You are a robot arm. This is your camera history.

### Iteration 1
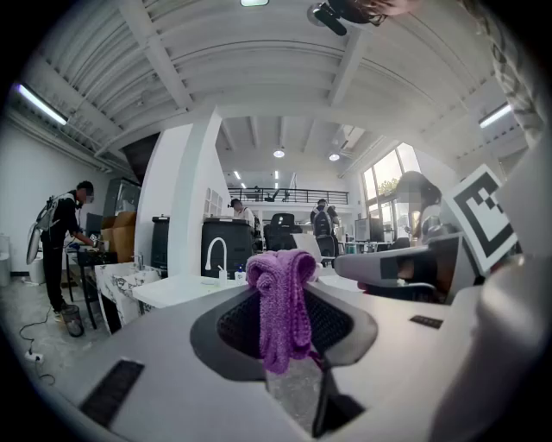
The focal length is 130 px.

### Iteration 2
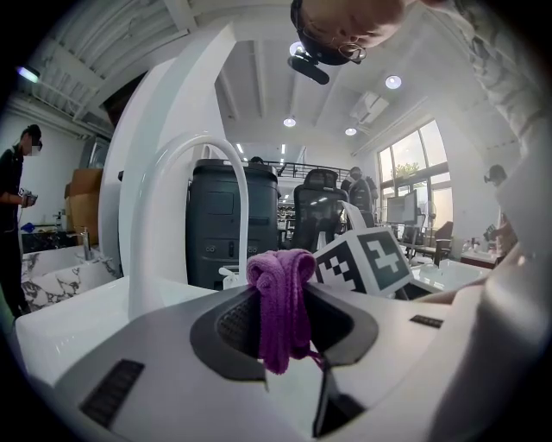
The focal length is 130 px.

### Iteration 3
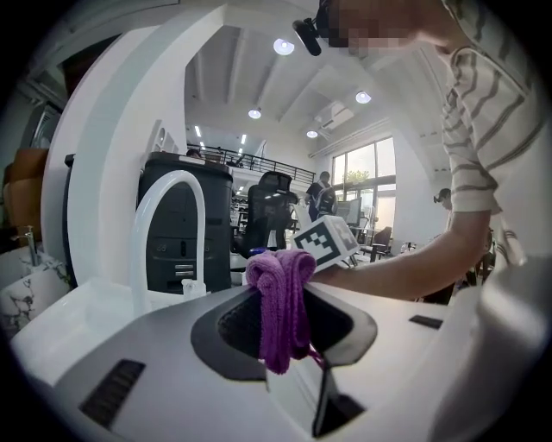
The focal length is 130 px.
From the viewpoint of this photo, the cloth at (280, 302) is 0.3 ft away.
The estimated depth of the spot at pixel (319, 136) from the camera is 19.4 ft.
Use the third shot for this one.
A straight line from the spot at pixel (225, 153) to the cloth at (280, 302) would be 21.0 ft long.
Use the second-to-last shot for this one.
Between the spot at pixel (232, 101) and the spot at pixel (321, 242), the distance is 20.5 ft.
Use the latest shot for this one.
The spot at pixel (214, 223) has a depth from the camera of 2.3 ft.
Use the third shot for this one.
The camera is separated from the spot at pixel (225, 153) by 17.1 ft.
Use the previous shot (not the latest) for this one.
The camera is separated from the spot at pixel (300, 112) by 15.1 ft.
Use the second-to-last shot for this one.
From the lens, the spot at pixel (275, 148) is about 19.0 ft away.
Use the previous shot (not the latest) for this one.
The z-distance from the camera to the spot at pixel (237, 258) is 2.3 ft.
